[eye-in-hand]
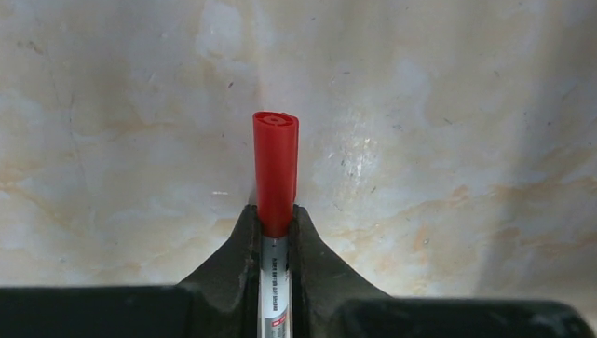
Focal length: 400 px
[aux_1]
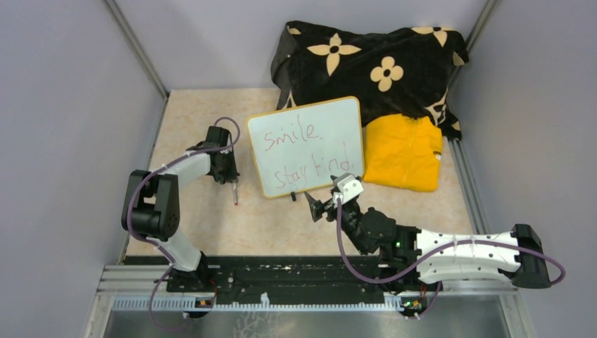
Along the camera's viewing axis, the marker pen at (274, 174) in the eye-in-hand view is 115 millimetres out.
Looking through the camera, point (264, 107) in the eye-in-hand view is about 133 millimetres away.
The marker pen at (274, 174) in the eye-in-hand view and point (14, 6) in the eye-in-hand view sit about 87 millimetres from each other.
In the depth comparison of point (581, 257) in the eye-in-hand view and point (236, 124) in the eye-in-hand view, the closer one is point (236, 124) in the eye-in-hand view.
